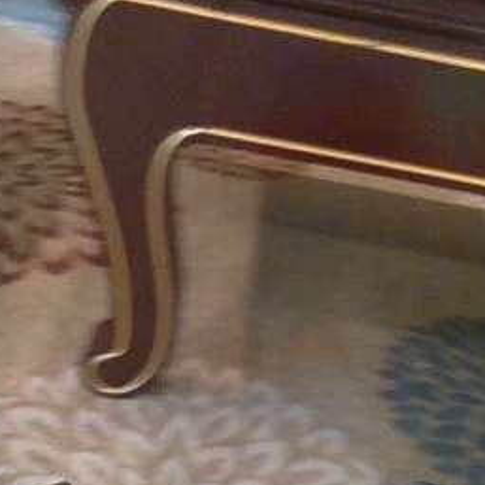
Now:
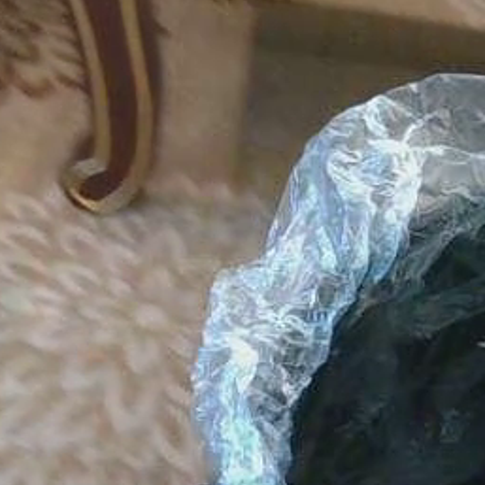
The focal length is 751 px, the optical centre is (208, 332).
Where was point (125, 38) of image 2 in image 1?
[151, 246]
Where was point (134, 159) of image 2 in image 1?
[152, 349]
